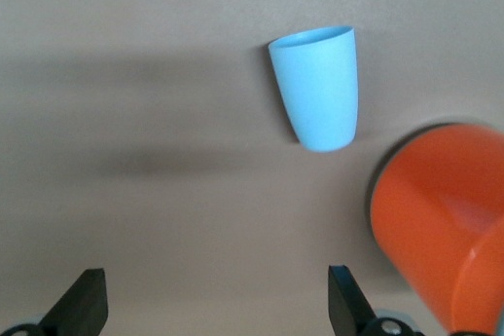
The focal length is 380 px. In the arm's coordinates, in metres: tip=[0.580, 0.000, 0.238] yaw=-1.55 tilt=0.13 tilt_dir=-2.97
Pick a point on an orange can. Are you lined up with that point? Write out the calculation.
Orange can: pixel (461, 192)
Going straight down, the gripper lands at: (225, 136)
Gap right in the image ≈ 0.187 m
Gap up in the image ≈ -0.019 m
Image right, in the arm's axes = (cos(yaw), sin(yaw)) = (cos(-1.55), sin(-1.55)) = (0.021, -1.000)
Image up, in the arm's axes = (-sin(yaw), cos(yaw)) = (1.000, 0.021)
Move = gap right × image right + gap up × image up = 0.187 × (0.021, -1.000) + (-0.019) × (1.000, 0.021) = (-0.015, -0.187) m
Goal = tip + move = (0.580, 0.000) + (-0.015, -0.187) = (0.565, -0.187) m
Distance to move = √((-0.015)² + (-0.187)²) = 0.188 m
Lined up (within 0.02 m)? 0.188 ≥ 0.02, so no
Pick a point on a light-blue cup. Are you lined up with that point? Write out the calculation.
Light-blue cup: pixel (314, 61)
Going straight down, the gripper lands at: (225, 136)
Gap right in the image ≈ 0.077 m
Gap up in the image ≈ 0.080 m
Image right, in the arm's axes = (cos(yaw), sin(yaw)) = (cos(-1.55), sin(-1.55)) = (0.021, -1.000)
Image up, in the arm's axes = (-sin(yaw), cos(yaw)) = (1.000, 0.021)
Move = gap right × image right + gap up × image up = 0.077 × (0.021, -1.000) + 0.080 × (1.000, 0.021) = (0.082, -0.075) m
Goal = tip + move = (0.580, 0.000) + (0.082, -0.075) = (0.662, -0.075) m
Distance to move = √(0.082² + (-0.075)²) = 0.111 m
Lined up (within 0.02 m)? 0.111 ≥ 0.02, so no
